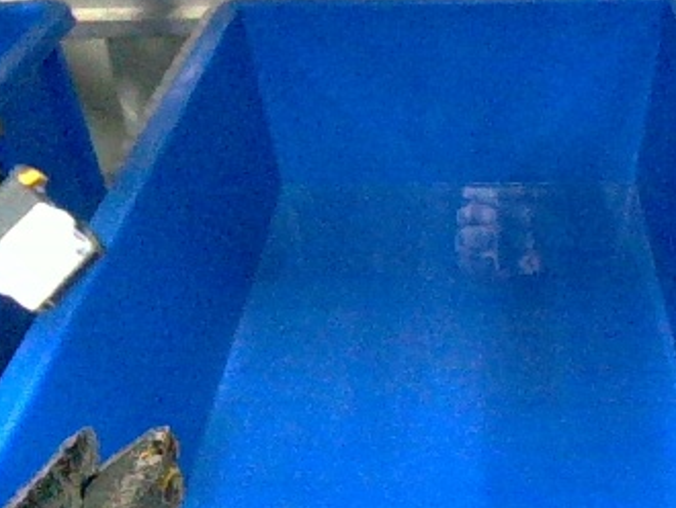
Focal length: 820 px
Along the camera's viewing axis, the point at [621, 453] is 19 inches out.
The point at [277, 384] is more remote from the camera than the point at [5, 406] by 10 inches.
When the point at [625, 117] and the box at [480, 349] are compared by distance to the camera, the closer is the box at [480, 349].
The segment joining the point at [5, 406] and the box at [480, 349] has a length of 13 inches.
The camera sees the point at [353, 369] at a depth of 23 inches.
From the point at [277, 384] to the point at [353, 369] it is 2 inches.
